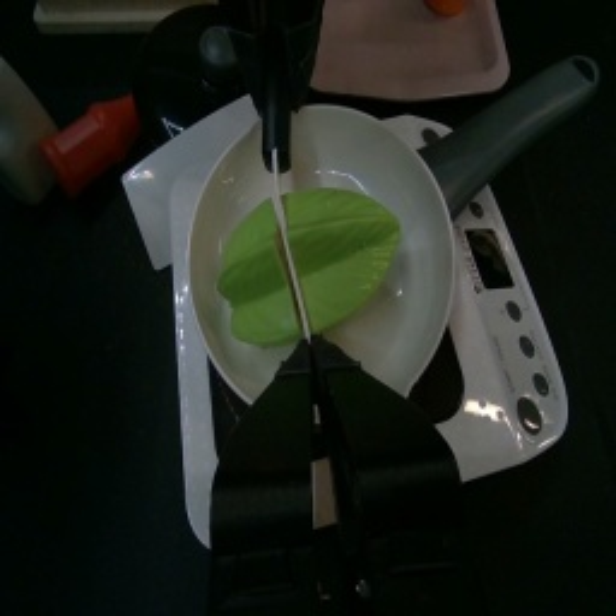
- d_depth(pixel (585, 378), pixel (557, 595)): 3.0 cm.
- depth of pixel (600, 403): 19.3 cm.
- pixel (600, 434) range from camera: 18.8 cm.
- farther object (pixel (400, 56) | pixel (95, 460)): Pixel (400, 56).
- camera depth of pixel (501, 540): 17.3 cm.
